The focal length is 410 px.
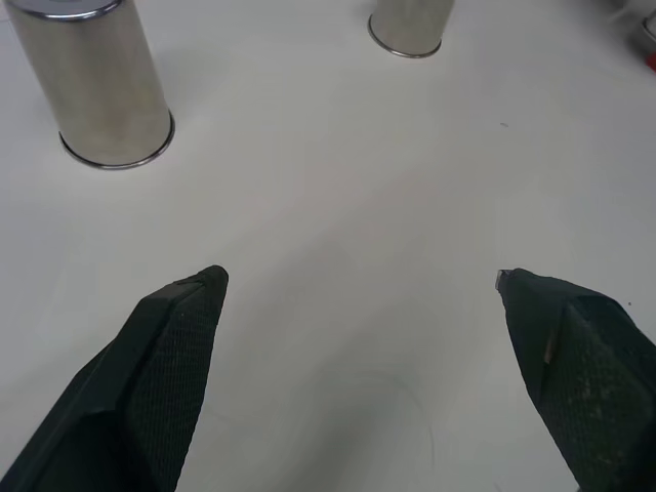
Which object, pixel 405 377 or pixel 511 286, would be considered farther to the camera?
pixel 405 377

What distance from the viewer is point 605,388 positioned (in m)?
0.063

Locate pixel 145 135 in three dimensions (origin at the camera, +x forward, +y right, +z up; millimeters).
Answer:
(210, -96, 59)

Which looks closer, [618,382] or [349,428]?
[618,382]

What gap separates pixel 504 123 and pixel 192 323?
10.78 inches

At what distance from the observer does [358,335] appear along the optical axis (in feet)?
0.599

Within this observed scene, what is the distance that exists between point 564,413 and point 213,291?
76 mm

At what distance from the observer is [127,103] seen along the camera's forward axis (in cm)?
19.1

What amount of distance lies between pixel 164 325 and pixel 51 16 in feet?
0.505

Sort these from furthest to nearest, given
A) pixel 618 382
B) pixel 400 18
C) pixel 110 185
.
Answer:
pixel 400 18
pixel 110 185
pixel 618 382

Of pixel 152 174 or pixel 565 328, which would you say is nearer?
pixel 565 328

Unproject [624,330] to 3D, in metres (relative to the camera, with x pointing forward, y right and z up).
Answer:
(0.065, 0.048, -0.014)

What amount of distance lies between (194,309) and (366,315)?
0.117 m

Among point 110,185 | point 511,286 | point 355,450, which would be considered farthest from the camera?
point 110,185

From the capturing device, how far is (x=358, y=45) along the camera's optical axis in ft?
0.963

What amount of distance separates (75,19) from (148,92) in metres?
0.045

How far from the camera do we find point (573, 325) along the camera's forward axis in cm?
6.9

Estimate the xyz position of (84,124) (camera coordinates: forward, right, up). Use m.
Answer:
(0.193, -0.118, 0.060)

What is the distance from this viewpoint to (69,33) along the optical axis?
0.521 ft

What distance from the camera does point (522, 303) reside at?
0.288 ft

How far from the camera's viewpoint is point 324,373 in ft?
0.562

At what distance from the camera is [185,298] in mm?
78
